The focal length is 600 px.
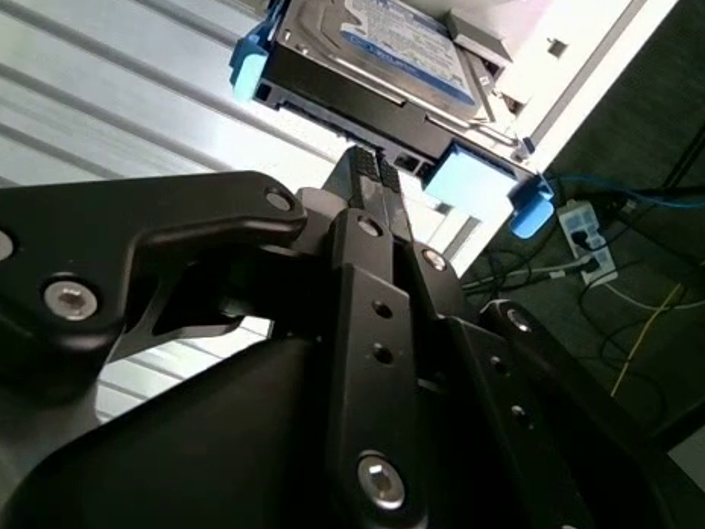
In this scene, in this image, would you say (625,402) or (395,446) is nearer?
(395,446)

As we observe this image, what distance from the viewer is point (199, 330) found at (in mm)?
109

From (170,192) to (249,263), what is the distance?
19 millimetres

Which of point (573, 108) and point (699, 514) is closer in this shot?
point (699, 514)

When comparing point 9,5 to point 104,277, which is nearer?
point 104,277

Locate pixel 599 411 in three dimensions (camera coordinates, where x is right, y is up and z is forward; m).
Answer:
(0.043, -0.025, 0.107)

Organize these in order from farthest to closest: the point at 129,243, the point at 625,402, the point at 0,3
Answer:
the point at 625,402
the point at 0,3
the point at 129,243

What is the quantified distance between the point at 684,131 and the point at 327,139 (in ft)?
3.668

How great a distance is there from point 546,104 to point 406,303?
29.6 centimetres

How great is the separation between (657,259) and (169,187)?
1498 millimetres

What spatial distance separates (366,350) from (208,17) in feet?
0.976

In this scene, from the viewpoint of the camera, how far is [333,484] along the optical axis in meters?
0.064

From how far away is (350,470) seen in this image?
6.6 cm

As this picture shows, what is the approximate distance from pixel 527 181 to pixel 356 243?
119 millimetres

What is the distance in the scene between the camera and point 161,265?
9.2 cm

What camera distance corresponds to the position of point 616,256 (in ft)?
4.610

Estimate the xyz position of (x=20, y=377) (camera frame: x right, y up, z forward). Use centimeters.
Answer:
(-3.9, -1.3, 6.9)

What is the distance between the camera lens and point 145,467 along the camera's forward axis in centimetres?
6.2

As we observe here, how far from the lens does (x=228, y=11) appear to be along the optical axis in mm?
326

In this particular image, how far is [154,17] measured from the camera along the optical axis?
0.328 m

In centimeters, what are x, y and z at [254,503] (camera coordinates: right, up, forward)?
(-1.1, -2.6, 6.5)

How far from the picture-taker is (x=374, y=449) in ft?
0.230

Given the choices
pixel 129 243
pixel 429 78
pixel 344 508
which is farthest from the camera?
pixel 429 78
